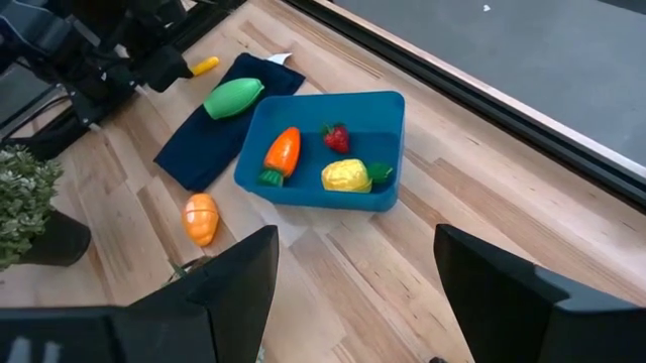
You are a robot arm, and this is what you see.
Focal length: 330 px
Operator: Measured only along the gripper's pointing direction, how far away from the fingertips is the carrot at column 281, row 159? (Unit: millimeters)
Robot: 294 millimeters
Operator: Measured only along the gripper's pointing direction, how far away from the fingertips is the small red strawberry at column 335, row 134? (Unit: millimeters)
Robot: 303 millimeters
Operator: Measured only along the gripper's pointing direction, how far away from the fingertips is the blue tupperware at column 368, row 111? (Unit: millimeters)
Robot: 304 millimeters
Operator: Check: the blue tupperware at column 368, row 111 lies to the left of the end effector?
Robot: no
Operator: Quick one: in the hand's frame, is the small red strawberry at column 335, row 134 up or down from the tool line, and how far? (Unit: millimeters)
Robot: down by 32 millimeters
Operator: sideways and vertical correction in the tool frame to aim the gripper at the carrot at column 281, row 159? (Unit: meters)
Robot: left by 0.071 meters and down by 0.062 meters
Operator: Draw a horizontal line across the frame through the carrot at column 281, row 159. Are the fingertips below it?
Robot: yes
